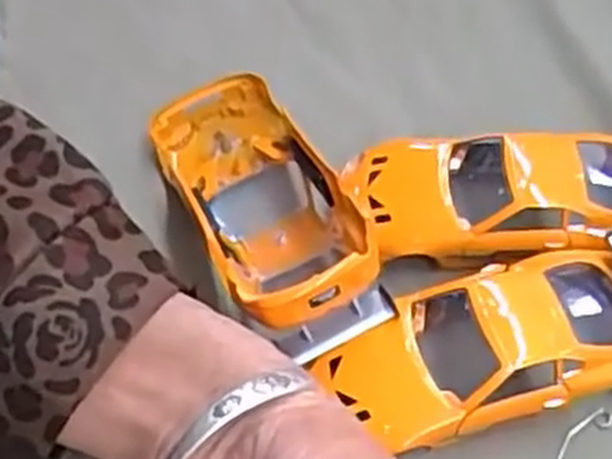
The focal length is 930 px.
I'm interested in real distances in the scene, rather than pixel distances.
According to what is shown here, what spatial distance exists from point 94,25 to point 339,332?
0.203m

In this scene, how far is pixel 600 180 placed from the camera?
1.241 feet

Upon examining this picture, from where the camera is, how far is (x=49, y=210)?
30.2 centimetres

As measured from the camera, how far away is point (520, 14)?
16.75 inches

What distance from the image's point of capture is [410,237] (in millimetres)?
345

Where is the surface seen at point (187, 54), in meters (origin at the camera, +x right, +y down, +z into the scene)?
(-0.052, -0.078, 0.417)

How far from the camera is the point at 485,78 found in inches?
16.16

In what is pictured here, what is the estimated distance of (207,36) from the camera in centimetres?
42.7

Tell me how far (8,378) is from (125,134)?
5.45 inches

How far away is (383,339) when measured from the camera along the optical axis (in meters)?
0.316

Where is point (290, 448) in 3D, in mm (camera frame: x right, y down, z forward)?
(-4, 59, 253)

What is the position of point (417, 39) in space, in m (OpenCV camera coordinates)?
(0.052, -0.087, 0.422)

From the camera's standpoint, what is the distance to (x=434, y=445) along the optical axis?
310 mm

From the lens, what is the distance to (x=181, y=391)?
0.285 m
